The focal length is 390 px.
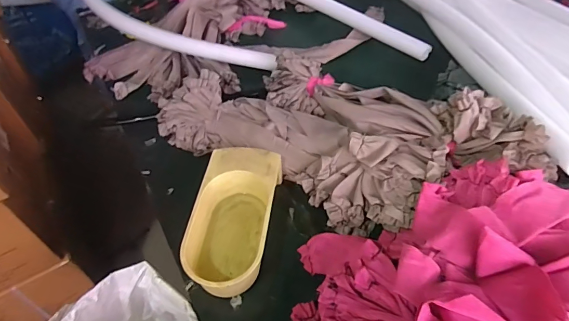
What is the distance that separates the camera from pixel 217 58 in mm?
1092

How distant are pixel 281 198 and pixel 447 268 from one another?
350mm

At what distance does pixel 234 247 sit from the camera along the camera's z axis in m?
0.744

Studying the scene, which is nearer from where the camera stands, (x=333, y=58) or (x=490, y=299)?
(x=490, y=299)

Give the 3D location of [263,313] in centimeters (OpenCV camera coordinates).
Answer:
(-3.6, 25.6, 65.7)

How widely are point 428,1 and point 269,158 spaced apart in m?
0.711

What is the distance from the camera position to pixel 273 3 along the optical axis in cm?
122.3

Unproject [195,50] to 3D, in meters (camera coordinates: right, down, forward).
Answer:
(-0.243, -0.298, 1.065)

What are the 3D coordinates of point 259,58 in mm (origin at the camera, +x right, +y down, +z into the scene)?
(-74, -297, 1136)

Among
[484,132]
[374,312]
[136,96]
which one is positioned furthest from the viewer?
[136,96]

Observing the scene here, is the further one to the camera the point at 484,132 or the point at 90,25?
the point at 90,25

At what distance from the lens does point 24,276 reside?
930 mm

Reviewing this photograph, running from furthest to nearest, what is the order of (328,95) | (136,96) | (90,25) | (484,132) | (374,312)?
1. (90,25)
2. (136,96)
3. (328,95)
4. (484,132)
5. (374,312)

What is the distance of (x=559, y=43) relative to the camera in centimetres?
88.4

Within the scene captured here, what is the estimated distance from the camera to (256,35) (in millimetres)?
1172

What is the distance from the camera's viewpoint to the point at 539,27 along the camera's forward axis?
3.006ft

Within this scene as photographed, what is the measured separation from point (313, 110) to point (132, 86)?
0.464 meters

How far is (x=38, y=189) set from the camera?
1.042 meters

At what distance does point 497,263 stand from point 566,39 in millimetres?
633

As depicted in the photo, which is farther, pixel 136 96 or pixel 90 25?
pixel 90 25

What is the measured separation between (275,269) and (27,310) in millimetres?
728

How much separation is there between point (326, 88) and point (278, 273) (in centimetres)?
42.9

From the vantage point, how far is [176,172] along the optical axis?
2.822ft
